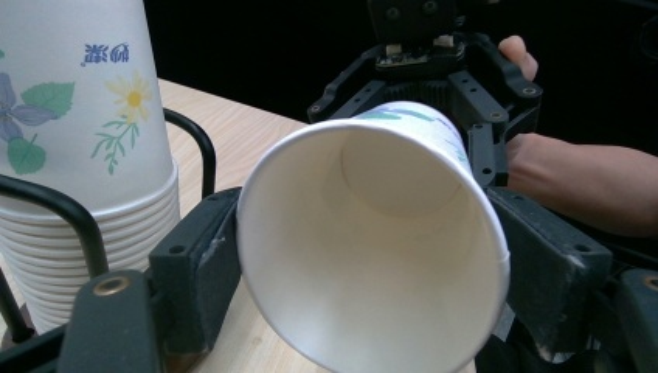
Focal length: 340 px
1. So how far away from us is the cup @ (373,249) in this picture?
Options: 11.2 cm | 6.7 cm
11.2 cm
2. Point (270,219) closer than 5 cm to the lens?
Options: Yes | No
No
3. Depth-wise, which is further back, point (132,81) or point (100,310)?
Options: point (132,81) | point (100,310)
point (132,81)
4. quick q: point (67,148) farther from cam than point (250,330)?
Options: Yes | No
No
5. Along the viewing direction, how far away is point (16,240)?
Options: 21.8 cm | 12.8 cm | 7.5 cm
12.8 cm
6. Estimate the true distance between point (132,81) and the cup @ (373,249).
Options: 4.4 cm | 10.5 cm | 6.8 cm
10.5 cm
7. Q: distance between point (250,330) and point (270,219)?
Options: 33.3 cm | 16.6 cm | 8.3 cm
16.6 cm
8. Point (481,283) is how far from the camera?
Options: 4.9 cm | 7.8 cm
7.8 cm
